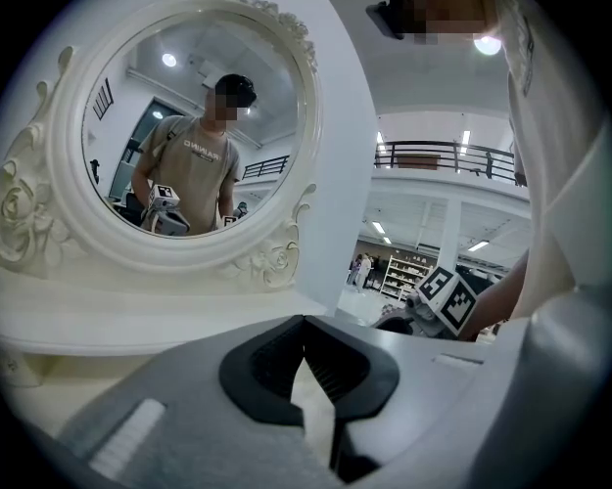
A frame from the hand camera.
### How far do you reckon the spot at pixel <410, 153> is from the spot at pixel <361, 143> in meters? Roughly is fine.
3.05

### How far do you reckon the spot at pixel <287, 197> is from the spot at pixel <305, 247> in meters? Roughly is fine.
0.18

### How far do you reckon the spot at pixel <291, 298> is from the spot at pixel <419, 200> in meters? Roughly is fine.
3.15

### Which of the spot at pixel <361, 143> or the spot at pixel <418, 177> is the shorter distance from the camera?
spot at pixel <361, 143>

### Checking: how far is the spot at pixel <410, 153> from my camera right now in meters? Roughly is fine.
2.51

